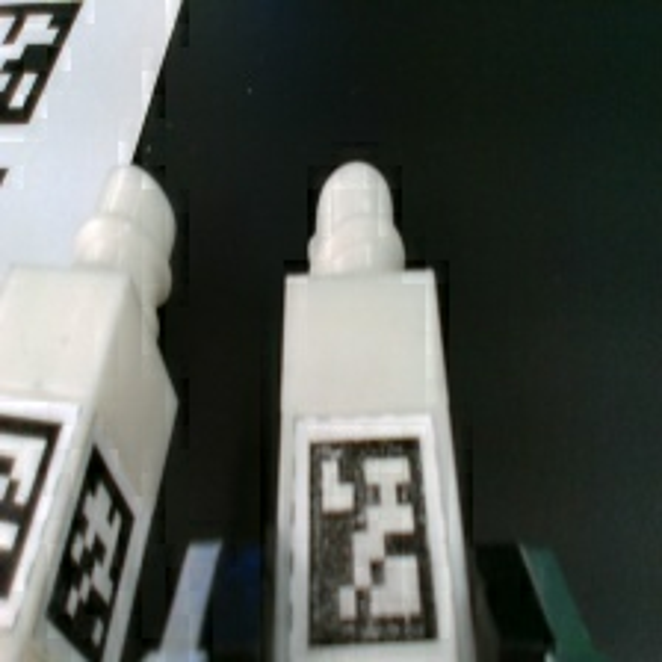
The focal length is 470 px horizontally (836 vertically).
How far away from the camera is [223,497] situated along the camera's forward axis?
0.372 feet

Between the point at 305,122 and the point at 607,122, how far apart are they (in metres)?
0.10

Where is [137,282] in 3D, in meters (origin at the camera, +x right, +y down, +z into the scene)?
(-0.048, -0.006, 0.112)

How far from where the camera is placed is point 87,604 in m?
0.09

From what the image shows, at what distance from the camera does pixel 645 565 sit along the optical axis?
10.0 cm

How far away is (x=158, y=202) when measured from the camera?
123 millimetres

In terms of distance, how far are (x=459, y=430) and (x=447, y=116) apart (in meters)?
0.07

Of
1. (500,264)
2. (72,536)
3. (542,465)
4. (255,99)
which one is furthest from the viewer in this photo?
(255,99)

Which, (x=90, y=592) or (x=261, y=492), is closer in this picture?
(x=90, y=592)

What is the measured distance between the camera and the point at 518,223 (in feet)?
0.45

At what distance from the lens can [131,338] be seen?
10.1 cm

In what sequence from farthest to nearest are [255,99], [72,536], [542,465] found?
[255,99], [542,465], [72,536]

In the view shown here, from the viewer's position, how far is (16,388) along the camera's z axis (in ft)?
0.30

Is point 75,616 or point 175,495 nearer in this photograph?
point 75,616

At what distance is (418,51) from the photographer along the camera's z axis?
17.0 cm

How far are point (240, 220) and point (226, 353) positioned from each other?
29mm

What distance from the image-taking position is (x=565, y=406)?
0.376 ft

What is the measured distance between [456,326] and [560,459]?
3.1 cm

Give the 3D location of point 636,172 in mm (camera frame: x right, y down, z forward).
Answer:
(90, -26, 140)

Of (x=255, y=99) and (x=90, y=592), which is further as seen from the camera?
(x=255, y=99)

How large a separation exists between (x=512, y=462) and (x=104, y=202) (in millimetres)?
107

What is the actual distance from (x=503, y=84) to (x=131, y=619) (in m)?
0.14

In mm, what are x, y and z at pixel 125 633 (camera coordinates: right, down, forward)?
(-46, 38, 103)
